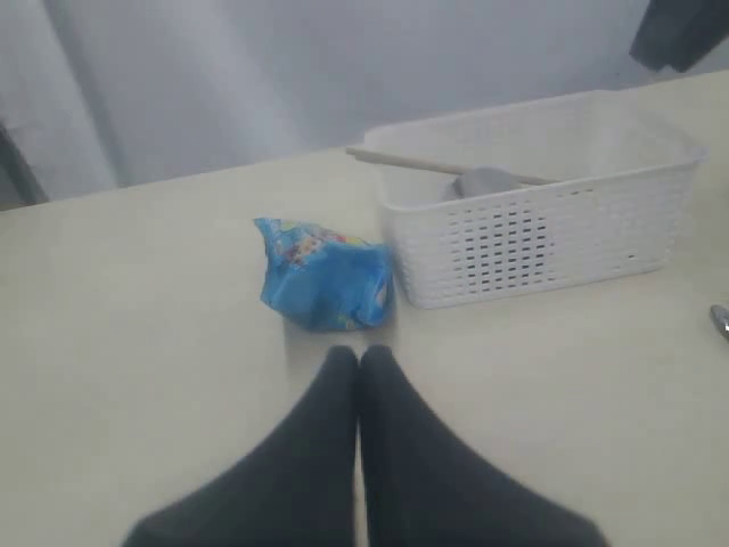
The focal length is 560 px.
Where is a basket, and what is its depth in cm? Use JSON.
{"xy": [547, 234], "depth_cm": 39.1}
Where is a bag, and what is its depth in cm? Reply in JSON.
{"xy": [327, 276], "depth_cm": 37.1}
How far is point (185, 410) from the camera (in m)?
0.376
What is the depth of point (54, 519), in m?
0.320
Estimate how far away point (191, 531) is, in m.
0.053
